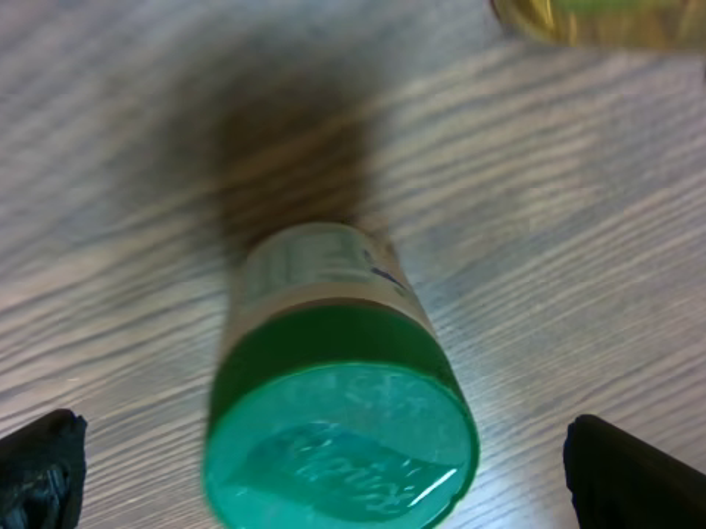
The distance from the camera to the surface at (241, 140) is 157 millimetres.
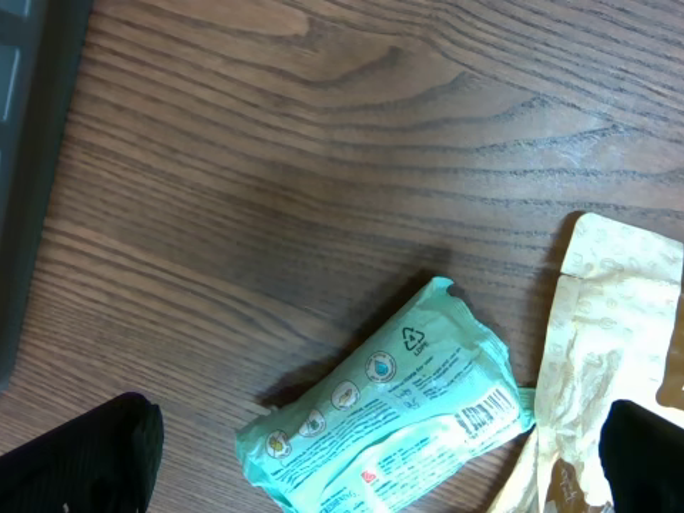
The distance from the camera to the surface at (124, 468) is 88 millimetres.
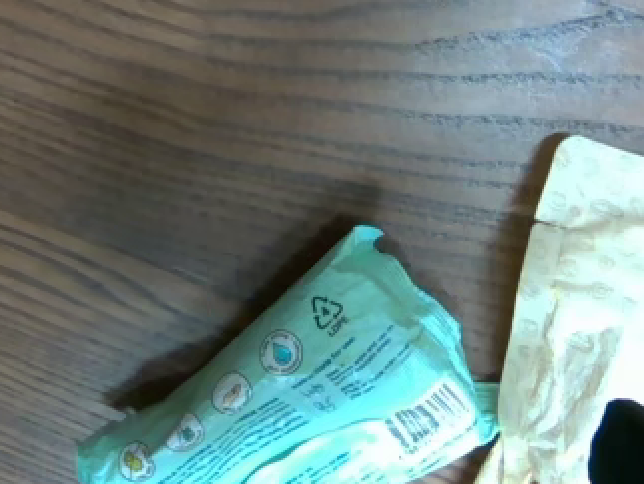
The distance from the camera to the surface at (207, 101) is 199 millimetres.
